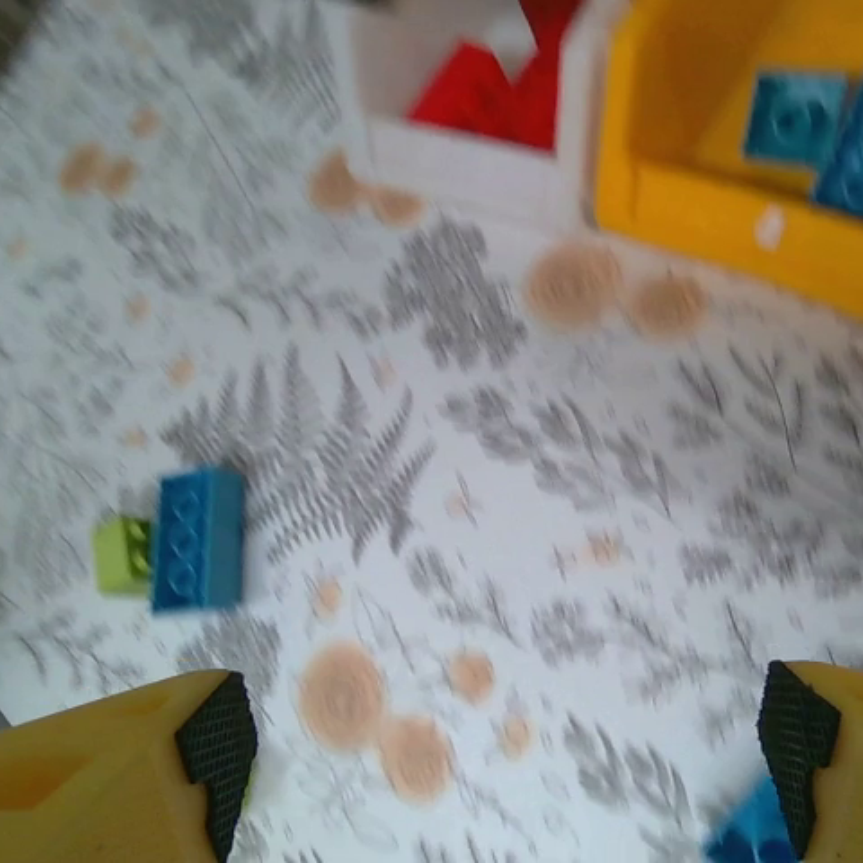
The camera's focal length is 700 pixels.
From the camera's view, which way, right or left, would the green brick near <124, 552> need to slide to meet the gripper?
Right
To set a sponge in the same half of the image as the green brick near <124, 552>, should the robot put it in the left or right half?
Left
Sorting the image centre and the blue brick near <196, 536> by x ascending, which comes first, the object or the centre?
The object
